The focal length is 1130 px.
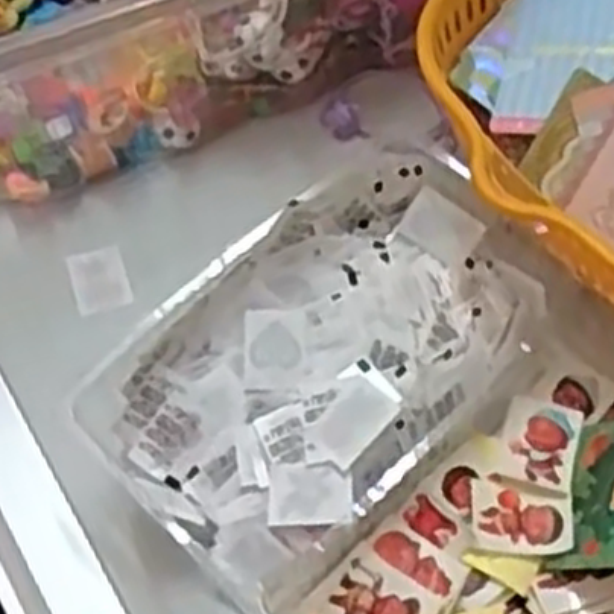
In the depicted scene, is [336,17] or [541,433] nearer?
[541,433]

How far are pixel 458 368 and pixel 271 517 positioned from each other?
9.4 cm

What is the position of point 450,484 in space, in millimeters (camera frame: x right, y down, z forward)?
(57, 70, 441)

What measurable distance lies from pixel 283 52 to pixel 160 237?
0.102 meters

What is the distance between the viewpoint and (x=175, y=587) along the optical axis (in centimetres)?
44.2

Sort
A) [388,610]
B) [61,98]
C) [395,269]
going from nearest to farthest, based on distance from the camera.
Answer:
[388,610] < [395,269] < [61,98]

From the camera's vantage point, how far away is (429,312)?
0.460m

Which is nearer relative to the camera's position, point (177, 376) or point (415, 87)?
point (177, 376)

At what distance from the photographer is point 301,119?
1.819 ft

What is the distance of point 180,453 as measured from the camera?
44.1cm

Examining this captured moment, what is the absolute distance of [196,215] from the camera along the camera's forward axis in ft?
1.749

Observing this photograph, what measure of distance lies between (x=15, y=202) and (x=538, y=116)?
237 millimetres

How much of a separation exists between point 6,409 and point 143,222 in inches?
4.13

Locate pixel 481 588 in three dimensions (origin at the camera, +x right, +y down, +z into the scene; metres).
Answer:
(0.066, 0.107, 0.423)

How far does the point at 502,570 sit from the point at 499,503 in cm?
2.7

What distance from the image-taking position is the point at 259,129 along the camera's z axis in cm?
55.1

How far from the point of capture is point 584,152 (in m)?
0.453

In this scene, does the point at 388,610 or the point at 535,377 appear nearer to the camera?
the point at 388,610

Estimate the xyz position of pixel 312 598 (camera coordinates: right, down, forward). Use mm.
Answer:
(2, 108, 419)

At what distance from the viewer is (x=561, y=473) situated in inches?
17.48

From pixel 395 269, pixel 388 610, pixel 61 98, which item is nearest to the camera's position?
pixel 388 610

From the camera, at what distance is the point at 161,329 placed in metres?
0.430

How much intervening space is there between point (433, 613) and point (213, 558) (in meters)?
0.084
